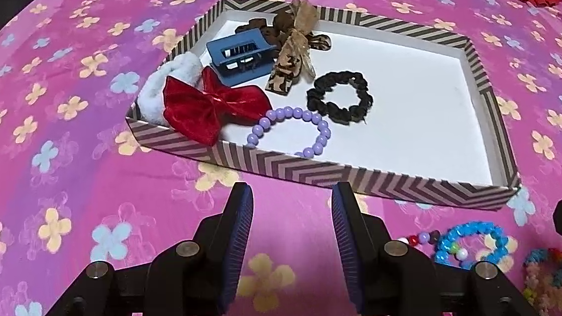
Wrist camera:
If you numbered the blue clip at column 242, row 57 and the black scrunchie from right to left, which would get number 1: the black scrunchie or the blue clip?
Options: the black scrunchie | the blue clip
the black scrunchie
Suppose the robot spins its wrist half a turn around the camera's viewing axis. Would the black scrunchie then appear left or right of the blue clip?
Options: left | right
left
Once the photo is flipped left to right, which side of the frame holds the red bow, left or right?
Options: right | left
right
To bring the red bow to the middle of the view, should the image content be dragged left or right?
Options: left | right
right
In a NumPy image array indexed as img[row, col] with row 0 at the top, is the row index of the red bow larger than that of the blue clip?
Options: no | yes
yes
